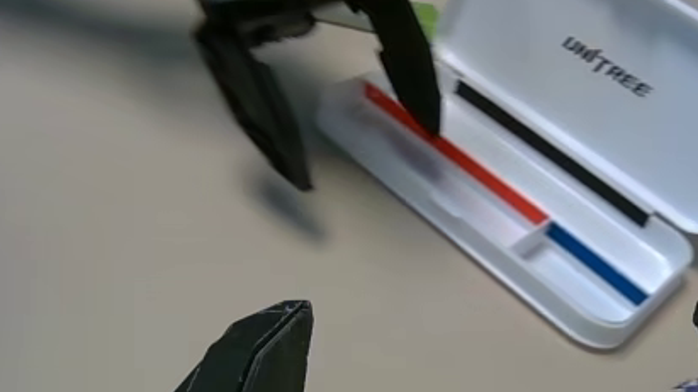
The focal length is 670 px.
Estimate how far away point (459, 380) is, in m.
0.268
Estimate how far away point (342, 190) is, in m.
0.323
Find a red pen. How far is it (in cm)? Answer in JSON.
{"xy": [450, 158], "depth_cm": 34.2}
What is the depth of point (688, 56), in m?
0.284
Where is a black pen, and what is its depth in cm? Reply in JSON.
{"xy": [554, 151], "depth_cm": 34.0}
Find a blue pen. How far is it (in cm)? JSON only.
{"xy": [596, 262], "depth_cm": 32.2}
